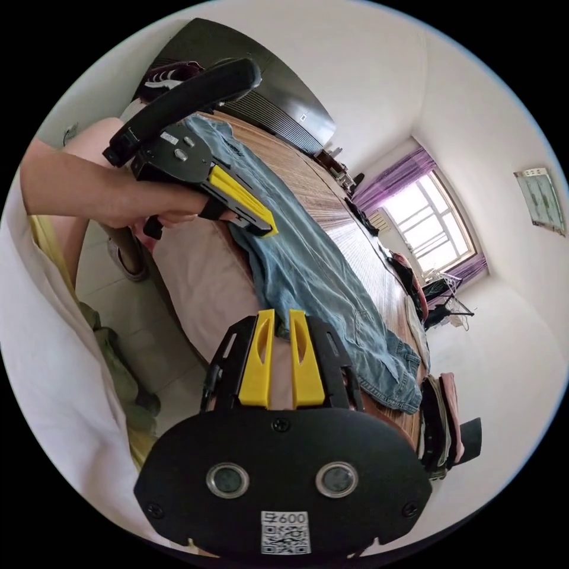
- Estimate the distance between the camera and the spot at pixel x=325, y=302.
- Roughly 40 centimetres.
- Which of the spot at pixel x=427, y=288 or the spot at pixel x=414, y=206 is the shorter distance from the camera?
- The spot at pixel x=427, y=288.
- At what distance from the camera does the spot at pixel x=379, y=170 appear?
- Roughly 390 centimetres.
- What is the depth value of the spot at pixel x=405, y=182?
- Roughly 361 centimetres.
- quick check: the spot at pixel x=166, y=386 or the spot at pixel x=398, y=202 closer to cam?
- The spot at pixel x=166, y=386.
